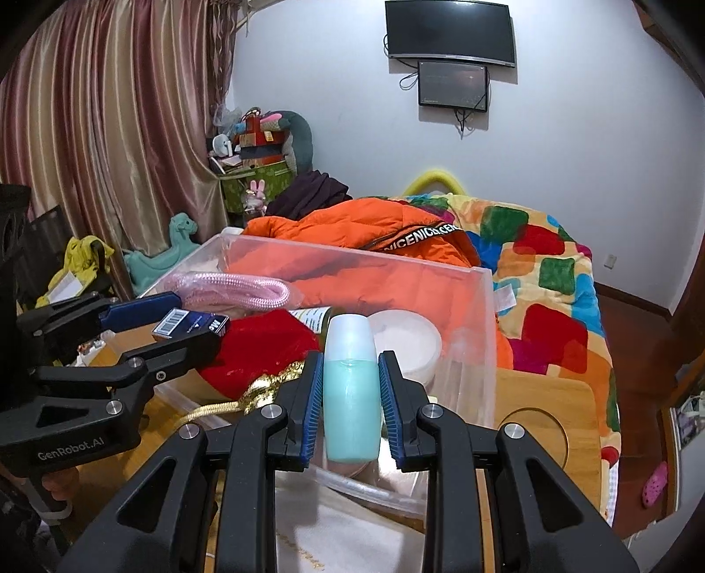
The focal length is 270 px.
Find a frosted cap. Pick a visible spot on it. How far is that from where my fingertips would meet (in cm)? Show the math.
Where the fingertips would meet: pixel (349, 368), depth: about 12.9 cm
Frosted cap: pixel (348, 341), depth: about 12.1 cm
Forward = object depth - fingertip depth = 12.1 - 12.9 = -0.8 cm
Right of the fingertips: about 0.0 cm
Down from the fingertips: about -1.5 cm
Total distance = sqrt(forward^2 + right^2 + down^2) = sqrt((-0.8)^2 + 0.0^2 + (-1.5)^2) = 1.7 cm
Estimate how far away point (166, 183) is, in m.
1.47
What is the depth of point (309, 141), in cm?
163.6
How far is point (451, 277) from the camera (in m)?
0.19
